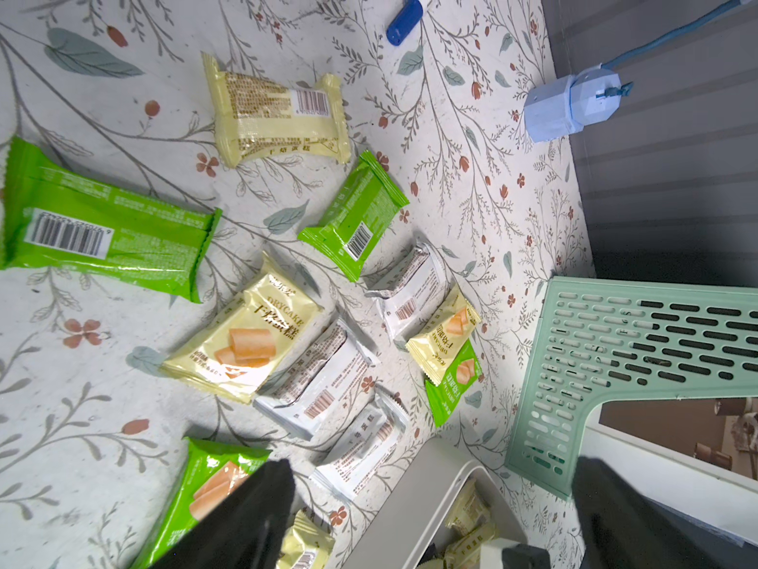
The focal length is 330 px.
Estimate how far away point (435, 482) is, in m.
0.300
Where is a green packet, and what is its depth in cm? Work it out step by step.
Position in the image: (369, 201)
Opposite edges: (328, 257), (390, 177)
Apparent size = sqrt((390 - 328)^2 + (257 - 177)^2) = 101 px
Actual size: about 8.0 cm
Distance = focal length * actual size / apparent size = 330 * 8.0 / 101 = 26.1 cm
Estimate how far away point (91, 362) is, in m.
0.167
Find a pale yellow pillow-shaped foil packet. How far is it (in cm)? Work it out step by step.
Position in the image: (226, 360)
Opposite edges: (218, 315), (274, 368)
Apparent size = sqrt((274 - 218)^2 + (368 - 315)^2) = 77 px
Actual size: about 4.4 cm
Distance = focal length * actual size / apparent size = 330 * 4.4 / 77 = 18.9 cm
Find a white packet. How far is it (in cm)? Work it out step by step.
Position in the image: (369, 440)
Opposite edges: (344, 431), (384, 461)
Apparent size = sqrt((384 - 344)^2 + (461 - 431)^2) = 50 px
Actual size: about 4.2 cm
Distance = focal length * actual size / apparent size = 330 * 4.2 / 50 = 27.7 cm
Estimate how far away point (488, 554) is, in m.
0.270
